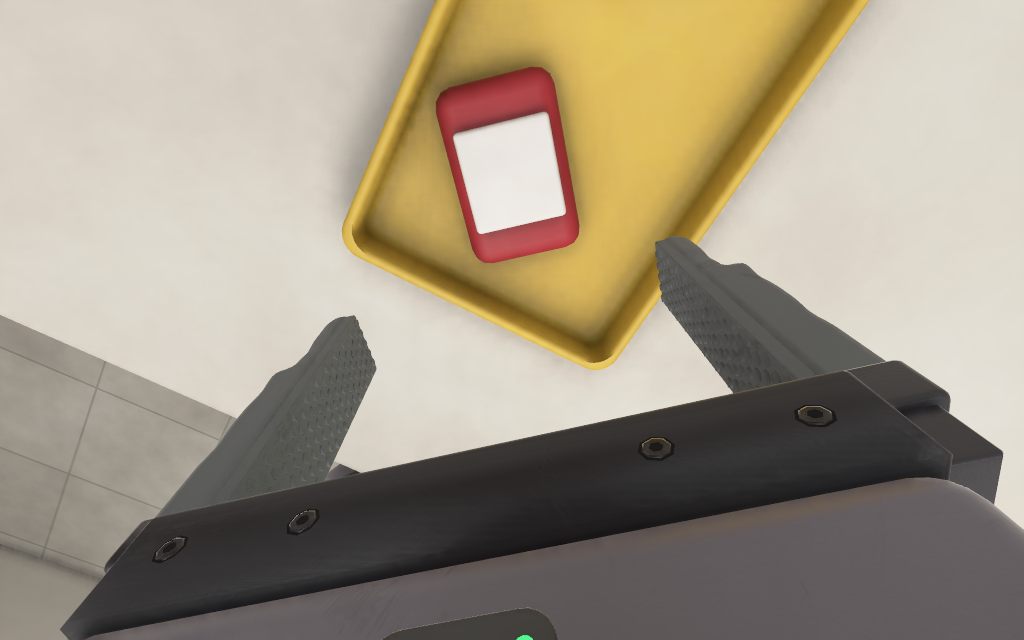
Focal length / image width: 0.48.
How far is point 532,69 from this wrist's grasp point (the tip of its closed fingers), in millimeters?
197

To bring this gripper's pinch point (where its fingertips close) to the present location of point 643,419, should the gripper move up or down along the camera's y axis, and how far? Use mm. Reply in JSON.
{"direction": "down", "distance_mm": 19}

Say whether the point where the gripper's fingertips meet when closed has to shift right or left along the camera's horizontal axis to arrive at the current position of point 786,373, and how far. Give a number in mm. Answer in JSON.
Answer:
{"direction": "right", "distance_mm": 52}

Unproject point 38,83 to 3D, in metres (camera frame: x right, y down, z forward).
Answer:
(-0.320, -0.160, 0.339)

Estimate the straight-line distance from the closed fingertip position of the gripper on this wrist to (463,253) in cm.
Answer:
20.3

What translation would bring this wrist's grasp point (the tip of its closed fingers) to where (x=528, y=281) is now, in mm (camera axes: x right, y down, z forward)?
(14, -26, 205)

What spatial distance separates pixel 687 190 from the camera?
364 millimetres

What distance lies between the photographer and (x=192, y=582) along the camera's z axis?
0.066 m

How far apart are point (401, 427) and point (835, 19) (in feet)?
1.418

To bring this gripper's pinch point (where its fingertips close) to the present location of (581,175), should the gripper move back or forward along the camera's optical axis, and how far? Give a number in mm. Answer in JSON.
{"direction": "forward", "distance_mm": 173}

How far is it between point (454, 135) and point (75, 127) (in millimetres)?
272

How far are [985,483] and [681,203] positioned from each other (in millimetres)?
324

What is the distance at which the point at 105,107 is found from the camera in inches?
13.61

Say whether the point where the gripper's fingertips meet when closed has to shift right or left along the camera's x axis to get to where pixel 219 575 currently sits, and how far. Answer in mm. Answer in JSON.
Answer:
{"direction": "left", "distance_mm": 37}

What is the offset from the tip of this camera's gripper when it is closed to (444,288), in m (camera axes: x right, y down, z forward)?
(-0.047, -0.018, 0.171)

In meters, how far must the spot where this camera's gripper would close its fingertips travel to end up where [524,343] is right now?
0.239

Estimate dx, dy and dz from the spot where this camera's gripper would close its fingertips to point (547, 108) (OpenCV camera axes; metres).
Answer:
(0.024, -0.129, 0.131)

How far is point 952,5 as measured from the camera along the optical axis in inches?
12.95

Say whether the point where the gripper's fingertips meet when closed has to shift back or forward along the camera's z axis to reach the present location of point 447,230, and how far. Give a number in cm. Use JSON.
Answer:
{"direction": "forward", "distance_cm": 18.8}

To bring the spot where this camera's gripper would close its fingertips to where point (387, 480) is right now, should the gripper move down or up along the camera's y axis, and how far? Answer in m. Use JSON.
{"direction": "down", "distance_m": 0.028}
